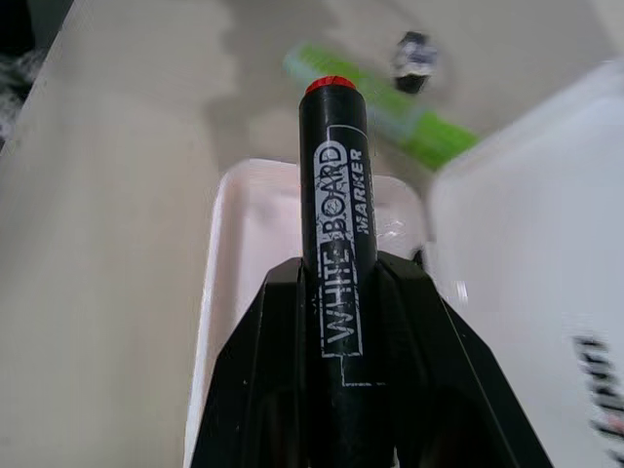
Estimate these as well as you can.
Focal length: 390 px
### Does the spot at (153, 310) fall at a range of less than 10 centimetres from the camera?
no

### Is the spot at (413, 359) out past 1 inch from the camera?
yes

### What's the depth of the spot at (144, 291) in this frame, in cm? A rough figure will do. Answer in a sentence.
The spot at (144, 291) appears at a camera distance of 16 centimetres.

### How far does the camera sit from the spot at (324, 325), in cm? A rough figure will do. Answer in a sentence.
The spot at (324, 325) sits 8 centimetres from the camera.

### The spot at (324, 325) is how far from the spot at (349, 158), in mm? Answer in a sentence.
The Euclidean distance from the spot at (349, 158) to the spot at (324, 325) measures 41 millimetres.

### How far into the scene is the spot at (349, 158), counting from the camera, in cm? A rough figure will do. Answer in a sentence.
Along the camera's viewing axis, the spot at (349, 158) is 9 centimetres out.

